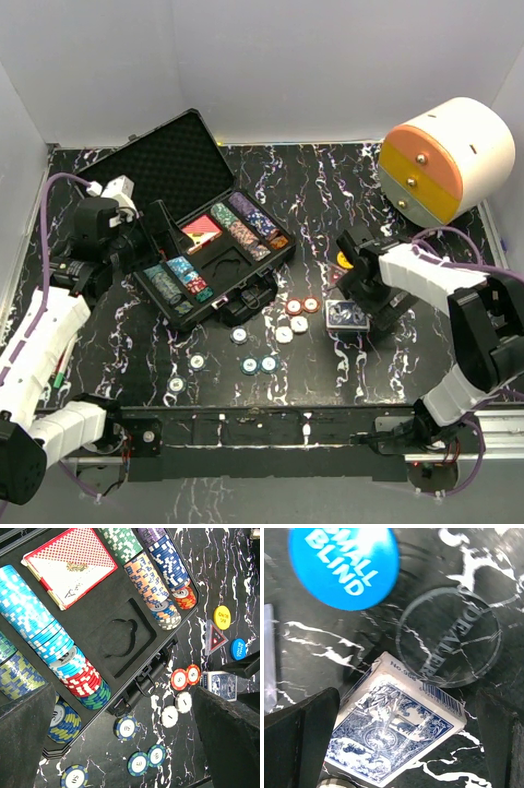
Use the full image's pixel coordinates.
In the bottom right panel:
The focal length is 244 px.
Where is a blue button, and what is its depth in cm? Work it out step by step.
Pixel: (343, 562)
Edges: (294, 569), (399, 569)
Apparent size = 399 - 294 = 105 px
Actual size ~ 5.0 cm
Distance from the camera = focal length * actual size / apparent size = 244 * 5.0 / 105 = 11.6 cm
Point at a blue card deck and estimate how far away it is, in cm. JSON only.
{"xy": [396, 730], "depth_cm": 15.2}
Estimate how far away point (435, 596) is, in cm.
12.5
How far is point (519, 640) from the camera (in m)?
0.140
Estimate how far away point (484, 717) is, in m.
0.130
